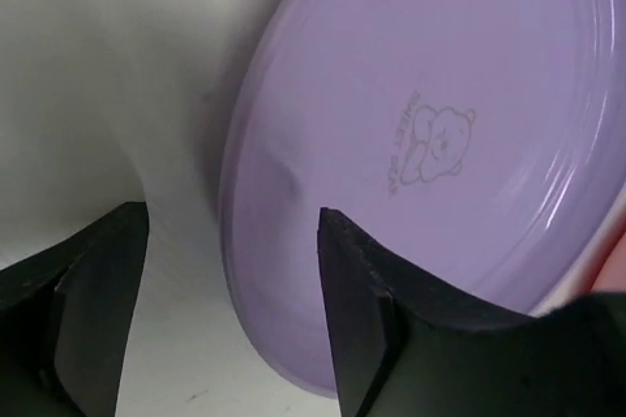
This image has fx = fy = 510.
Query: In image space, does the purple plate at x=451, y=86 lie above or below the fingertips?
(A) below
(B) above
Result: (B) above
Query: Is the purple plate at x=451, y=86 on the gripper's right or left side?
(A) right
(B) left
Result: (A) right
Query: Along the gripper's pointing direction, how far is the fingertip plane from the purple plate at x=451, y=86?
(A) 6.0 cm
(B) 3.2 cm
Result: (A) 6.0 cm
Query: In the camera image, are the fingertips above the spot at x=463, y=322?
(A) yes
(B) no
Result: (A) yes
